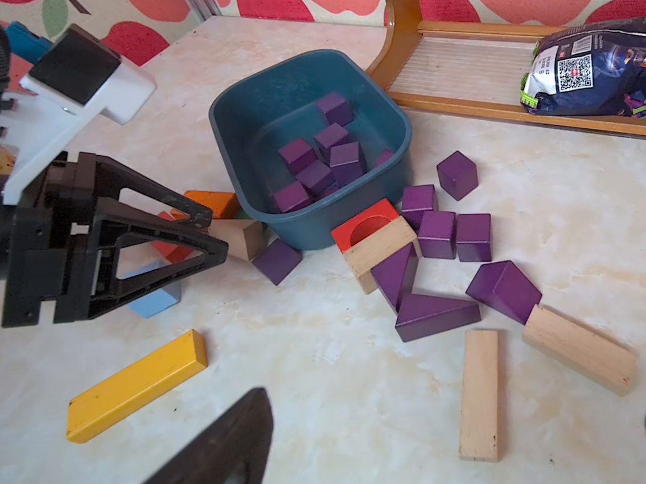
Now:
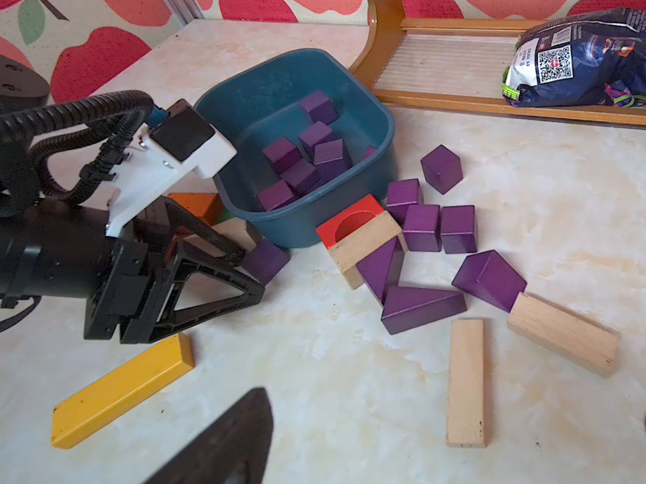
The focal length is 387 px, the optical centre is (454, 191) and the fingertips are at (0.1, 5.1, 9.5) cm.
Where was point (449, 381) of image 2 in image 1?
[462, 393]
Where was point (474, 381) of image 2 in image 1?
[488, 393]
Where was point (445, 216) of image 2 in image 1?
[460, 224]
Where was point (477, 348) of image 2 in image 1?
[491, 360]
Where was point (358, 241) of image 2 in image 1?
[373, 246]
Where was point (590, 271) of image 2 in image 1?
[607, 285]
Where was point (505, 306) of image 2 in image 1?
[520, 318]
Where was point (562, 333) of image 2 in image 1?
[577, 348]
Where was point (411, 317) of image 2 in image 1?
[425, 325]
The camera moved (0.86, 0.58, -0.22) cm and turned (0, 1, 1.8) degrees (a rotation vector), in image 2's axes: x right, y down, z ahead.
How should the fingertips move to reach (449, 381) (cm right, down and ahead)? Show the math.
In image 1: (462, 393)
Lens distortion: small, but non-square pixels can throw off triangulation
Depth ≈ 26.3 cm
Right of the camera ≈ -0.3 cm
Down from the camera ≈ 12.1 cm
Offset = (right, down, depth) - fingertips = (-0.3, 12.1, 26.3) - (0.1, 5.1, 9.5) = (-0.4, 7.0, 16.8) cm
If I closed now, would that point be between the fingertips? no
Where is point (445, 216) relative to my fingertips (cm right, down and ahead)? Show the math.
In image 1: (460, 224)
Lens distortion: small
Without the rotation = (460, 224) rotated by (0, -1, -1.8) degrees = (454, 224)
Disparity in x = 454 - 445 = 9 px, too small to triangulate
Depth ≈ 33.6 cm
Right of the camera = (x - centre x) * depth / focal length = (445 - 454) * 33.6 / 387 = -0.8 cm
Down from the camera = (y - centre y) * depth / focal length = (216 - 191) * 33.6 / 387 = 2.2 cm
Offset = (right, down, depth) - fingertips = (-0.8, 2.2, 33.6) - (0.1, 5.1, 9.5) = (-0.9, -2.9, 24.1) cm
If I closed now, would that point be between the fingertips? no
